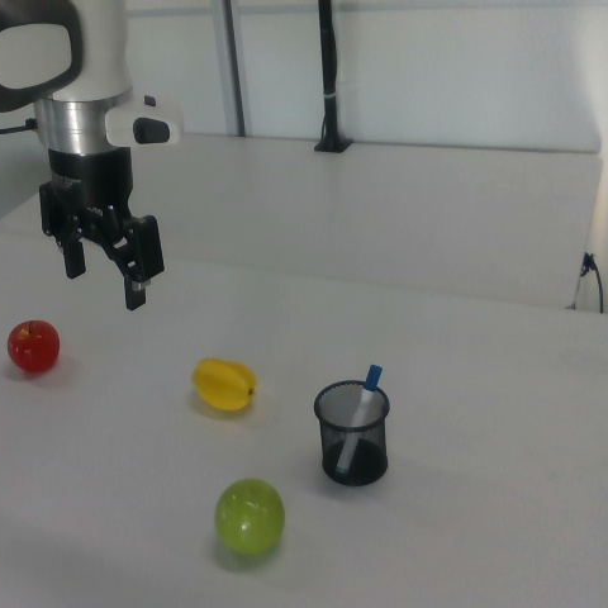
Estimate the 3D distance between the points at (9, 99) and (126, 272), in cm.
21.4
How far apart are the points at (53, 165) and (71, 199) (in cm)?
3.4
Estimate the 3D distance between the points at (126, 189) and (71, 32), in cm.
16.5
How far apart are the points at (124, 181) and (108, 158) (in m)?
0.032
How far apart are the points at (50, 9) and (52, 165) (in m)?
0.159
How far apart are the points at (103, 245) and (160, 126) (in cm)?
13.3
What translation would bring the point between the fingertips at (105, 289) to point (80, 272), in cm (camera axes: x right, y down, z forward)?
-3.1, -1.8, 2.5
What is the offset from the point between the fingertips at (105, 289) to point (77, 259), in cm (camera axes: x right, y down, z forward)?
-3.2, -3.3, 1.4
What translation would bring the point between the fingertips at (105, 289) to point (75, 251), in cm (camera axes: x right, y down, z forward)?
-3.3, -4.0, 0.7
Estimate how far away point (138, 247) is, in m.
0.712
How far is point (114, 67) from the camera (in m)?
0.650
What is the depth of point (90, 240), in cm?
76.1
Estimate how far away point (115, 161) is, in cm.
69.5
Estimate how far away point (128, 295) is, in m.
0.761
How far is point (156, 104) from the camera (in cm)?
68.7
